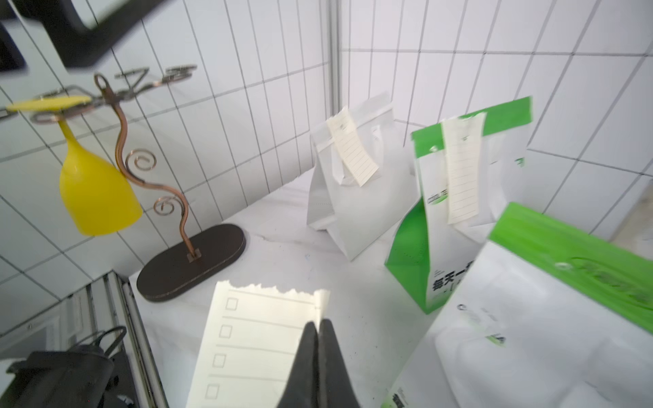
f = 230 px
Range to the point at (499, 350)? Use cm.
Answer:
17.4 cm
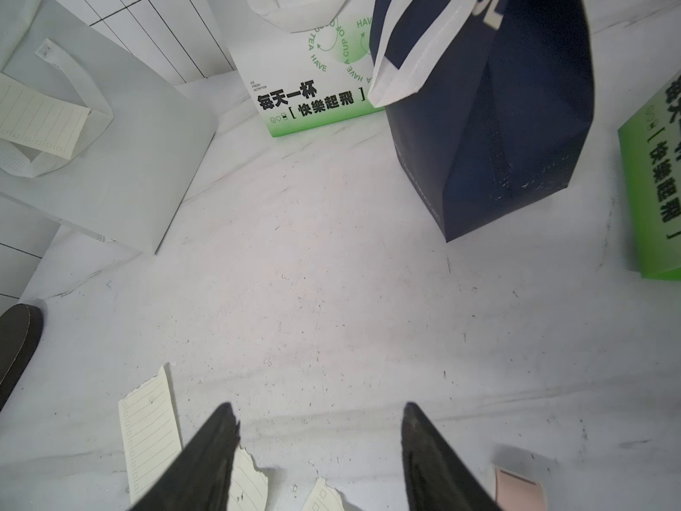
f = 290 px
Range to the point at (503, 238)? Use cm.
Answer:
25.7 cm
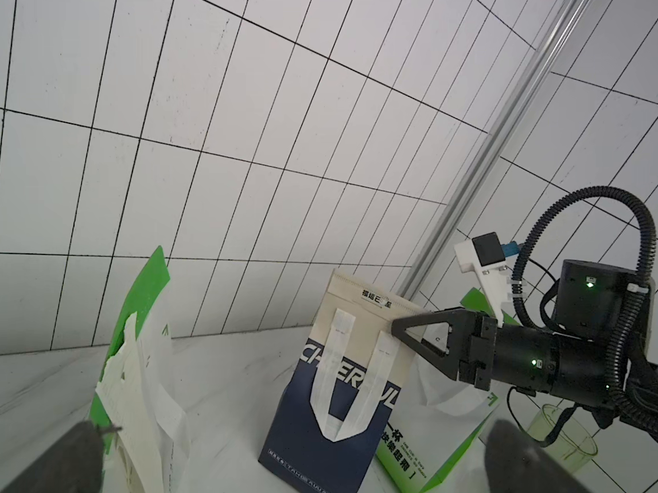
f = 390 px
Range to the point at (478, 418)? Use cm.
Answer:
54.6 cm
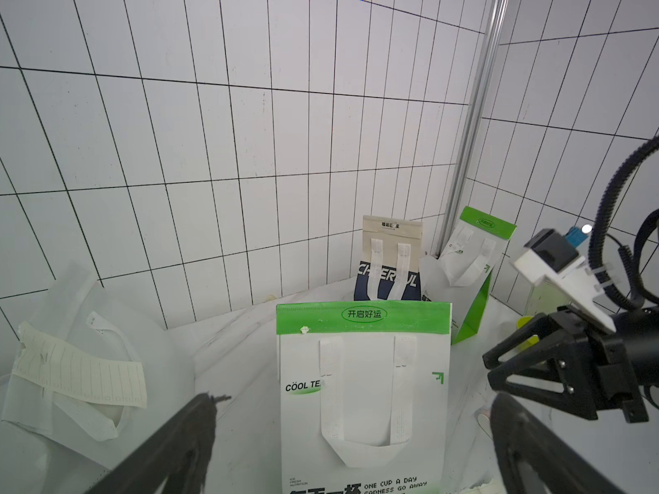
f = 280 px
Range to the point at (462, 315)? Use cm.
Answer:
56.2 cm
